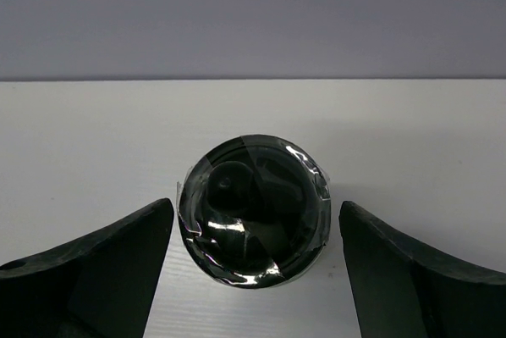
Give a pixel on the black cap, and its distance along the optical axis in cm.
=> (254, 211), 11.4 cm
